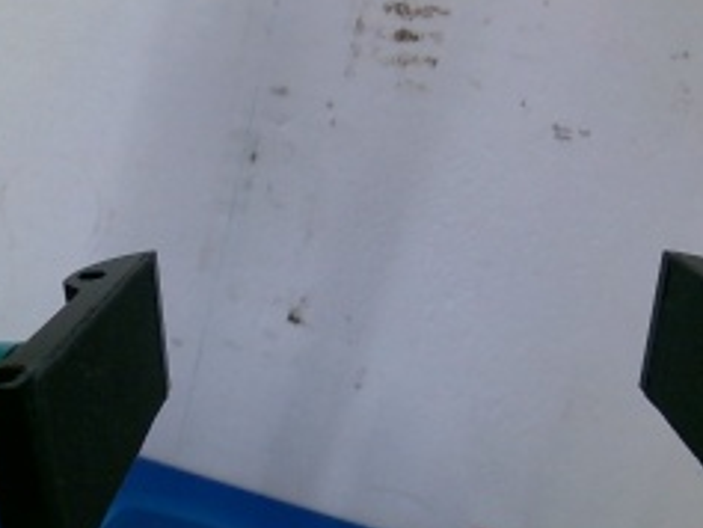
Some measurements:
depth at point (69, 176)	0.30 metres.
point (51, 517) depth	0.07 metres.
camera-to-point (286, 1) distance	0.29 metres.
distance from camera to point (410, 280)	0.29 metres.
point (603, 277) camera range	0.28 metres.
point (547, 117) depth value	0.28 metres.
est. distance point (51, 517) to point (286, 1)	0.26 metres.
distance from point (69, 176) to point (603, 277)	0.25 metres.
